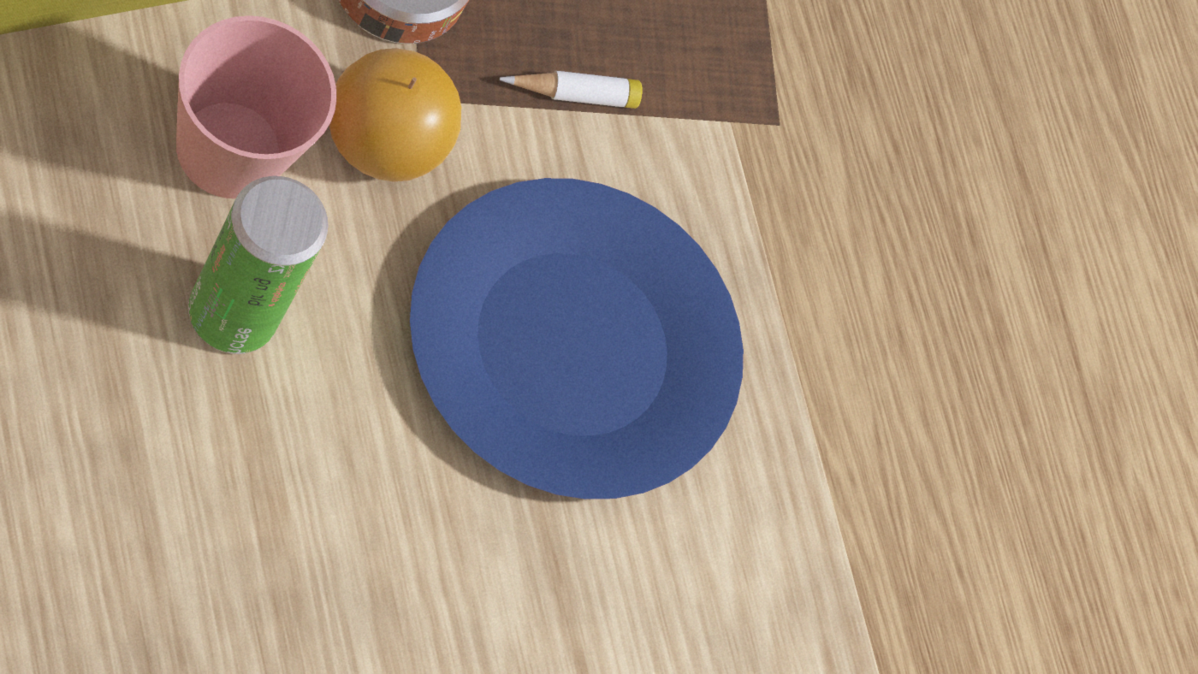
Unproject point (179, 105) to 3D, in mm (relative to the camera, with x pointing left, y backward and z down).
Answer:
(238, -1845, -131)

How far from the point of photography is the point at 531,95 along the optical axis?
199.1cm

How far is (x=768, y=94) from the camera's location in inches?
80.43

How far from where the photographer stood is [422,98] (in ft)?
6.182

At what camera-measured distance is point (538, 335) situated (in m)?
1.924

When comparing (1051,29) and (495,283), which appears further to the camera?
(1051,29)

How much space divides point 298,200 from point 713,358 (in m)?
0.305

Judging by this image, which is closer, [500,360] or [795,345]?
[500,360]

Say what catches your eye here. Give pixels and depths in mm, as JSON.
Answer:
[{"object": "marker", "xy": [582, 88], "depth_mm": 1984}, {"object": "cup", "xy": [250, 103], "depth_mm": 1921}]

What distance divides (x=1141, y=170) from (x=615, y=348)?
4.700 feet

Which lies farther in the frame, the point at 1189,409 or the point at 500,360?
the point at 1189,409

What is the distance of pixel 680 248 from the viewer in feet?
6.442

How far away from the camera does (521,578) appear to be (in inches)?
73.38

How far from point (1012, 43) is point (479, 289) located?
1457mm

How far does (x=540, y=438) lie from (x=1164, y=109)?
1.552m

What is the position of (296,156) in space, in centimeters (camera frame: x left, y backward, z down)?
(17.1, -184.4, -10.2)

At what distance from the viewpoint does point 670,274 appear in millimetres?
1959

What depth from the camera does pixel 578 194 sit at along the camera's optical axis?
77.03 inches
